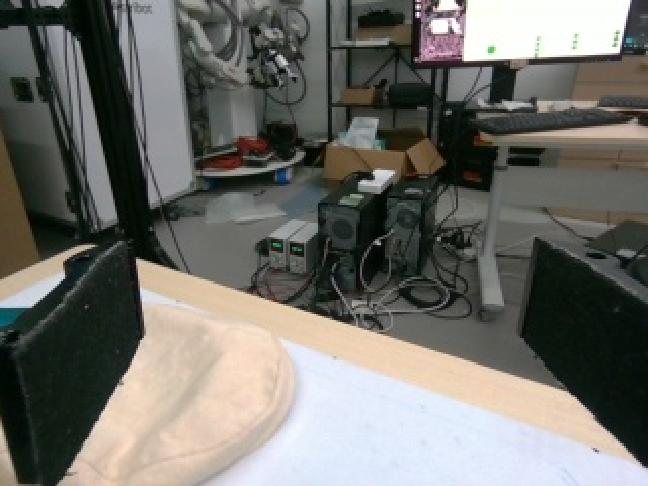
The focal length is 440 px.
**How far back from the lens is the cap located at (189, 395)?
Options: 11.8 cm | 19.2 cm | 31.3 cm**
31.3 cm

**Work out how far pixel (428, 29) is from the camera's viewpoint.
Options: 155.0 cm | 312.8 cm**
155.0 cm

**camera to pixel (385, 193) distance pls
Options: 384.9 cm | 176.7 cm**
176.7 cm

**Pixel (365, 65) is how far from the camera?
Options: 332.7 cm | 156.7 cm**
332.7 cm

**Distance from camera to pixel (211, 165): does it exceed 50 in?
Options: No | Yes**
Yes

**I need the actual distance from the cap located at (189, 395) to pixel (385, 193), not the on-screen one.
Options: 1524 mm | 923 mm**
1524 mm

